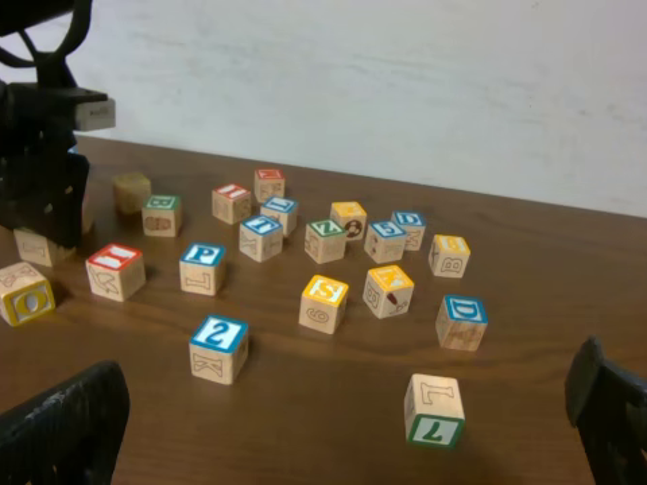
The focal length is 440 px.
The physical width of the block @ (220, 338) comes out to 39mm.
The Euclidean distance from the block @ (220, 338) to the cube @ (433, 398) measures 140mm.
